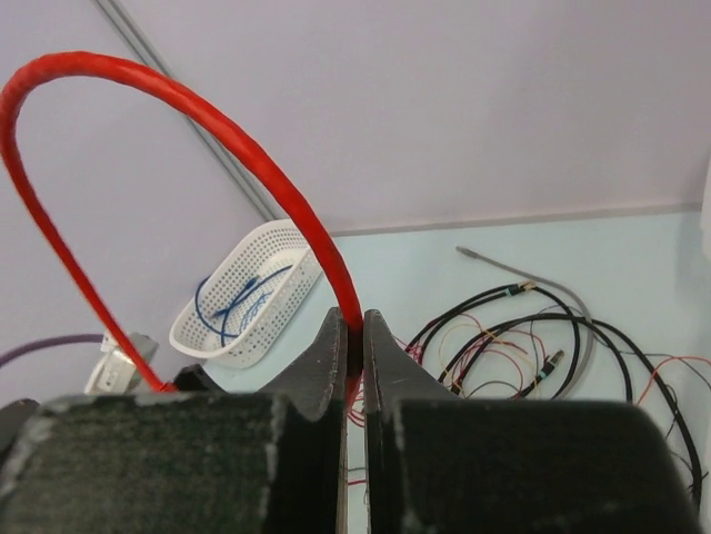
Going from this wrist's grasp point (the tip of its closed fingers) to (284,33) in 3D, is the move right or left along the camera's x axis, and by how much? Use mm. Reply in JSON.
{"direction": "left", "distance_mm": 120}

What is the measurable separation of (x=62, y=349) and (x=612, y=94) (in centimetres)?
93.3

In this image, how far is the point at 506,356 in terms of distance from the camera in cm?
58.7

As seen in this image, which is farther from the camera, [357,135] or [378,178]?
[378,178]

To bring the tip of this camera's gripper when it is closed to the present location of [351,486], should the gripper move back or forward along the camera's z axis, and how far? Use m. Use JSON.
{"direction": "back", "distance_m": 0.044}

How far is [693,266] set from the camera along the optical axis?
55.0cm

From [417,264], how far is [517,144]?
0.266 m

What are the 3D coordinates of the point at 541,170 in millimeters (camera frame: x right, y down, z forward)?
(290, -159, 693)

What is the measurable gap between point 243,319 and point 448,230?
466mm

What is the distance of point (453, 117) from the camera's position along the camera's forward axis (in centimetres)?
68.4

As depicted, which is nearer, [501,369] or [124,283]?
[501,369]

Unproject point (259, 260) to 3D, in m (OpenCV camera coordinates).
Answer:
(-0.240, -0.022, 1.031)

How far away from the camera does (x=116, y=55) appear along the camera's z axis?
0.801 meters

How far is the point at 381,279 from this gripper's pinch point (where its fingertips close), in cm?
67.1

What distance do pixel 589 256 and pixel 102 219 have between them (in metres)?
0.825

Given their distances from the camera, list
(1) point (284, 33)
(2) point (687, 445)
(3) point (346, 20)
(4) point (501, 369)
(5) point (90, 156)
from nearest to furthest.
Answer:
(2) point (687, 445) < (4) point (501, 369) < (3) point (346, 20) < (1) point (284, 33) < (5) point (90, 156)

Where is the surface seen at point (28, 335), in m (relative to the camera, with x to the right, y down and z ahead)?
(-0.537, 0.106, 0.694)

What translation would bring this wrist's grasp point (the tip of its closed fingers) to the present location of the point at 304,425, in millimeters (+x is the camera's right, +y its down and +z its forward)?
(-4, -2, -108)

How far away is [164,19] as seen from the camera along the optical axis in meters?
0.765

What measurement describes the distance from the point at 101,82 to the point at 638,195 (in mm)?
931

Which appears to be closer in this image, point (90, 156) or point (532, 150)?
point (532, 150)

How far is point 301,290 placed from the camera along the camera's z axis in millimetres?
869

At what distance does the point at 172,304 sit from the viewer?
898 mm

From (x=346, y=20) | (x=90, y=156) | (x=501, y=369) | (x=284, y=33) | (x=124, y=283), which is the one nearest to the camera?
(x=501, y=369)

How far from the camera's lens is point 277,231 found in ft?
3.320

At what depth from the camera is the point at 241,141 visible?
0.318 feet

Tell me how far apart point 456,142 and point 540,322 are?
0.319 m
